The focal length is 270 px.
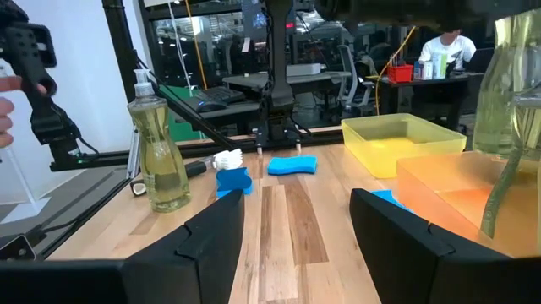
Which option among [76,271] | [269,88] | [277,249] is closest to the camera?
[76,271]

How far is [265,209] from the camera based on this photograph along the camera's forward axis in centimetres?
47.9

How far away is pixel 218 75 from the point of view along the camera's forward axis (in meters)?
3.680

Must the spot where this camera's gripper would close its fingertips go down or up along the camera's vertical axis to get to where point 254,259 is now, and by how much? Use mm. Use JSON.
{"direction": "down", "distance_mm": 122}

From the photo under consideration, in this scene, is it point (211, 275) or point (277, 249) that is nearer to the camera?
point (211, 275)

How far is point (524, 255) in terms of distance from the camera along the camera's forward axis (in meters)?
0.242

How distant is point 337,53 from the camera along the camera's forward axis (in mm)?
3415

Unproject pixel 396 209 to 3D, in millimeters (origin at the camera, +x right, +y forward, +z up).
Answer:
(37, 84, -17)

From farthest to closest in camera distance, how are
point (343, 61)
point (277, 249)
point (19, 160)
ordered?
point (343, 61) > point (19, 160) > point (277, 249)

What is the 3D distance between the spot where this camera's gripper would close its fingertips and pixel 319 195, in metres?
0.403

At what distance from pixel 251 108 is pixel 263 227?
75.2 cm

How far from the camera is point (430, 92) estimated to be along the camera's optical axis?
9.185 ft

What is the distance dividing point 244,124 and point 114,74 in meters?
3.221

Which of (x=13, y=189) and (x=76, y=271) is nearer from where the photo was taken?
(x=76, y=271)

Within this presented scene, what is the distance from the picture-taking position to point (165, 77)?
12.047ft

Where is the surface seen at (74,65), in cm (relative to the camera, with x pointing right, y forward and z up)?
(-231.1, 312.6, 101.3)

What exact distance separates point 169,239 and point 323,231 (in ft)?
1.190

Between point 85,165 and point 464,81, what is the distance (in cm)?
290.2

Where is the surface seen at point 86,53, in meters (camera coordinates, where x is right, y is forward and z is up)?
(-2.259, 3.248, 1.193)

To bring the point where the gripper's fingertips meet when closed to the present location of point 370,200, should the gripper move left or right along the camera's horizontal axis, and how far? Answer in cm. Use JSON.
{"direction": "right", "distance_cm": 2.1}

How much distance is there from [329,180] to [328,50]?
10.732 feet

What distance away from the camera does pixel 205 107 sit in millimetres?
1071

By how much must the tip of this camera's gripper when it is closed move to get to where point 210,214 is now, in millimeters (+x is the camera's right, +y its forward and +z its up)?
(-30, -28, 1)

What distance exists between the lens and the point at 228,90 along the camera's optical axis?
1.405 meters

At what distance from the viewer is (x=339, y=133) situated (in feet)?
2.683

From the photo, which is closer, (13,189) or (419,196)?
(419,196)

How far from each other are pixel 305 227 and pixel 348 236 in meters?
0.064
